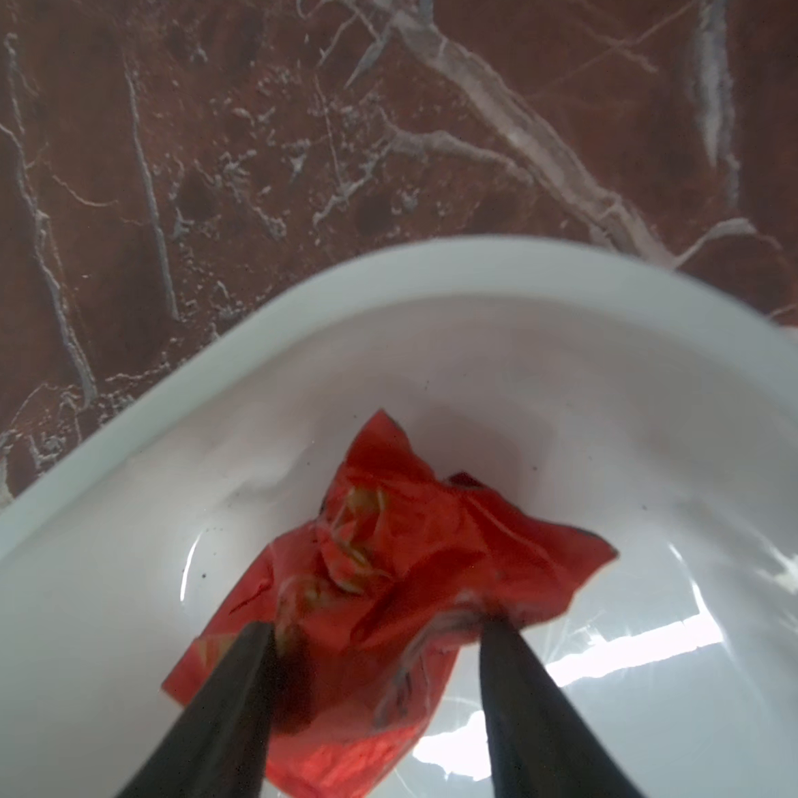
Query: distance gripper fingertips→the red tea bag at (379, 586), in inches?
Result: around 0.8 inches
